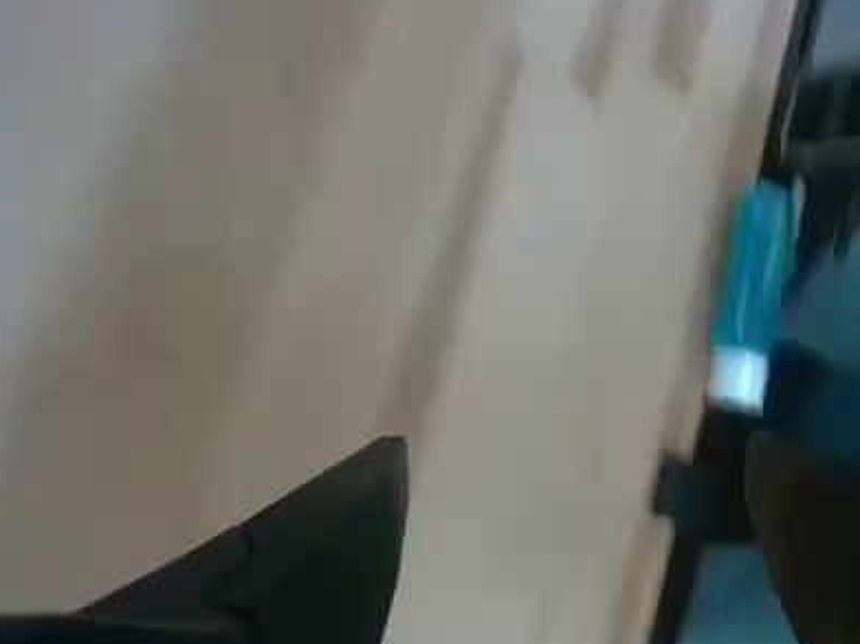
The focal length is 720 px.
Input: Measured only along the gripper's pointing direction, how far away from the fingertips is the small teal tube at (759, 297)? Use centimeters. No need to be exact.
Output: I'd say 19 cm.
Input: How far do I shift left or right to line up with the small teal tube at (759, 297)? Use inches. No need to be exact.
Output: Best guess: 4 in right.
